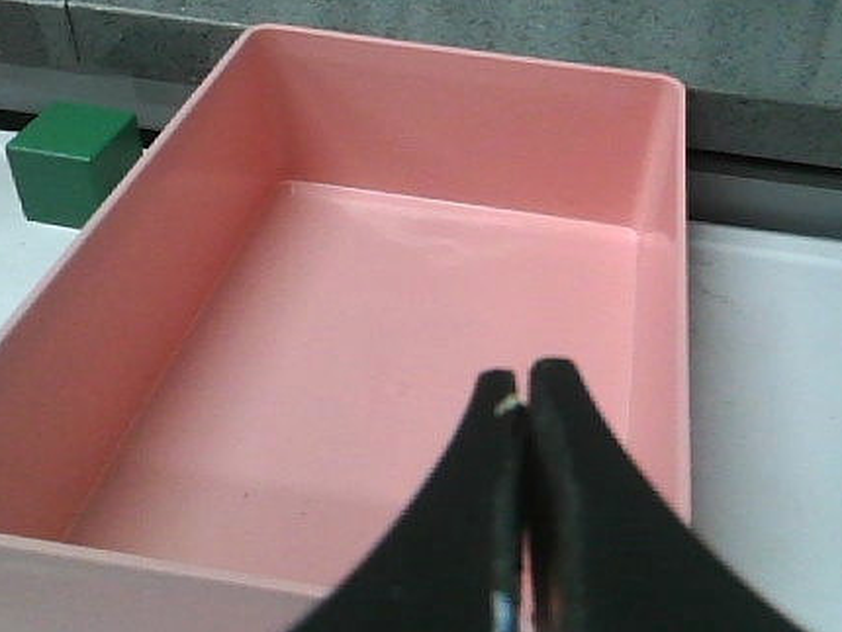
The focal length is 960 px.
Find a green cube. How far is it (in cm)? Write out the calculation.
Pixel: (77, 149)
Edges: (24, 209), (110, 108)
Apparent span = √((110 − 24)² + (209 − 108)²) = 133 px
Real span ≈ 7.0 cm
Distance from the camera = focal length × real span / apparent span = 960 × 7.0 / 133 = 50.5 cm
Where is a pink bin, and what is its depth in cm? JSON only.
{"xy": [367, 222], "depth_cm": 54.0}
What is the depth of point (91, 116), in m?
0.530
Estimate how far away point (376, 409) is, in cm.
43.2
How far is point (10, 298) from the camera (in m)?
0.481
